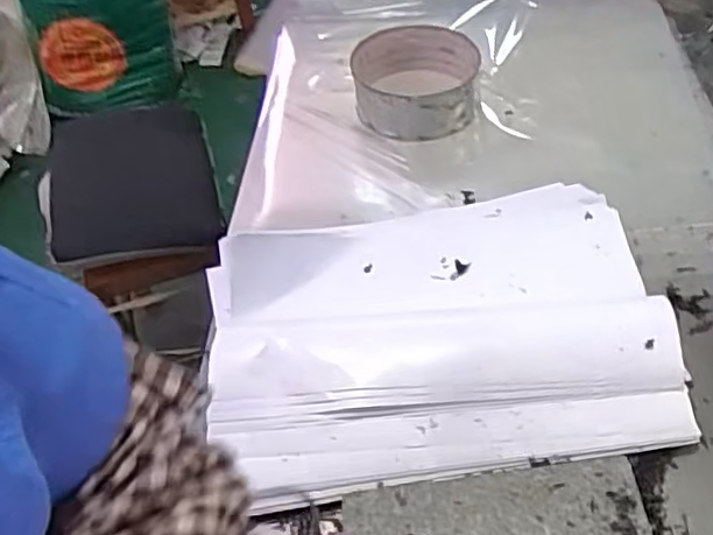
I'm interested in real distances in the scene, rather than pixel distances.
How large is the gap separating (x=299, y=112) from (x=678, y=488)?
78.0cm

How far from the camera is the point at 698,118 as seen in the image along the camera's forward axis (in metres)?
1.07

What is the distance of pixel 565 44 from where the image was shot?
48.07 inches

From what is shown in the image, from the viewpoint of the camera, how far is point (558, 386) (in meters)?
0.74

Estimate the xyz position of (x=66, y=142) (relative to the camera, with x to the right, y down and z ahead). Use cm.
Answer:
(-59.3, -26.2, 163.9)

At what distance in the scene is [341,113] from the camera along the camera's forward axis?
1142 millimetres

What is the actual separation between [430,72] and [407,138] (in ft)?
0.55

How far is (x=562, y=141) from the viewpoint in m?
1.07

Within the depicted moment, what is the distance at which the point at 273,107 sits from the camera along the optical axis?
4.026ft

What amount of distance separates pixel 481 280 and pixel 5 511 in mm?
700

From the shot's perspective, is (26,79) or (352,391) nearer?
(352,391)

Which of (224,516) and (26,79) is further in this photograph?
(26,79)

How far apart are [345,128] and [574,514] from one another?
0.68 m

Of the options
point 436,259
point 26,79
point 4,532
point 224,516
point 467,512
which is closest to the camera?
point 4,532

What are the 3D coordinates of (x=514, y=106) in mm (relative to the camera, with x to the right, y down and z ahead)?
(256, -259, 1131)

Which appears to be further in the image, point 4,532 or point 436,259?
point 436,259

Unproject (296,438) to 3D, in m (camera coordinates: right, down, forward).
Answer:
(-0.057, 0.176, 0.758)

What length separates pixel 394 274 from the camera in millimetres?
919

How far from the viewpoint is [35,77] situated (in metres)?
2.19

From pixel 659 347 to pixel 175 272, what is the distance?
0.82 meters

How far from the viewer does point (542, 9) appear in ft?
4.39

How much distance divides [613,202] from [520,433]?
0.39 m

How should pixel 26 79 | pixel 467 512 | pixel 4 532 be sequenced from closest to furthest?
1. pixel 4 532
2. pixel 467 512
3. pixel 26 79
